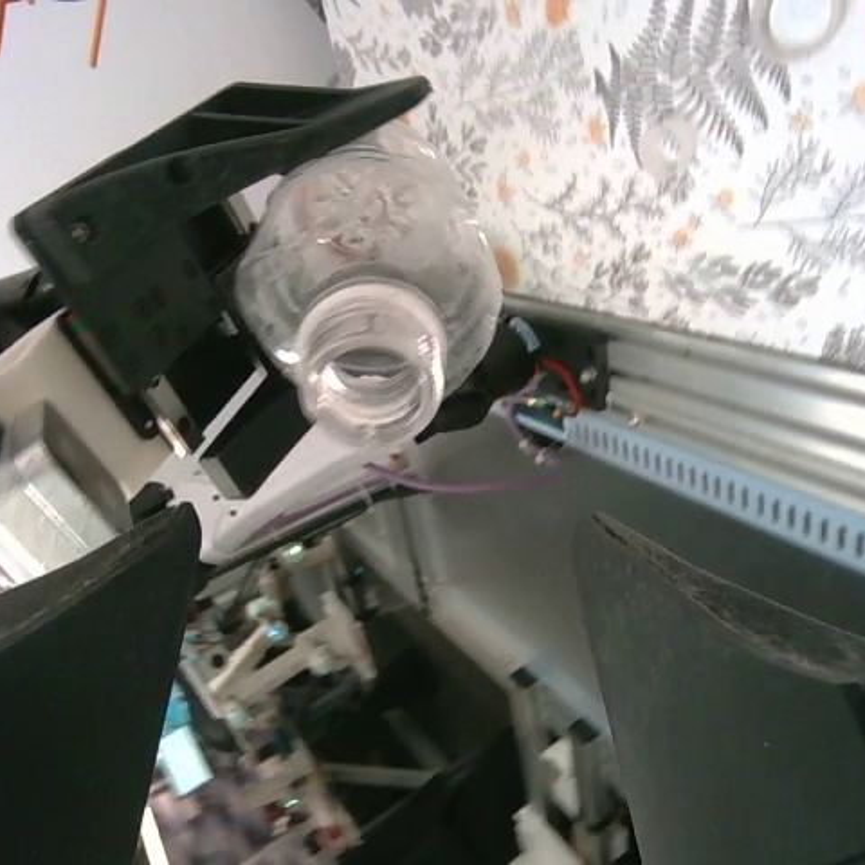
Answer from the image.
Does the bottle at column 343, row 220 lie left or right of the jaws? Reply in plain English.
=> The bottle at column 343, row 220 lies to the gripper's left.
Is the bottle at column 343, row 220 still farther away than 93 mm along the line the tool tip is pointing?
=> No
